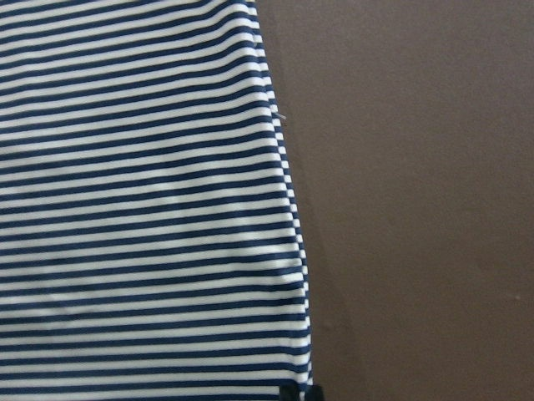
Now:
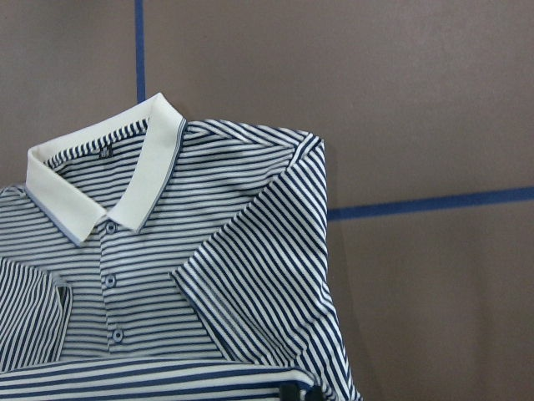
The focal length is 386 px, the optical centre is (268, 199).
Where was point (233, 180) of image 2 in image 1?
out of view
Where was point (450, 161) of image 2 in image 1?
out of view
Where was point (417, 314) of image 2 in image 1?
out of view
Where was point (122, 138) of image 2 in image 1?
out of view
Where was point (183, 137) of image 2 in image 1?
out of view
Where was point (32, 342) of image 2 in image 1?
out of view
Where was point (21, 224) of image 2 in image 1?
out of view
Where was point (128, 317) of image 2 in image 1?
out of view
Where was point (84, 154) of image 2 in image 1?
out of view
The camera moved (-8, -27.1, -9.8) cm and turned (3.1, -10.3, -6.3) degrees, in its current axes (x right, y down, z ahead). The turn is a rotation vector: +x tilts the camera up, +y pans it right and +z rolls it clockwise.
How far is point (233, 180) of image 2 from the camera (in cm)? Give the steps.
Same point in image 1: out of view, so can't triangulate
Estimated depth: about 34.2 cm
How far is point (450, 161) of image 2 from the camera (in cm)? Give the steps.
Same point in image 1: out of view, so can't triangulate
Estimated depth: about 30.1 cm
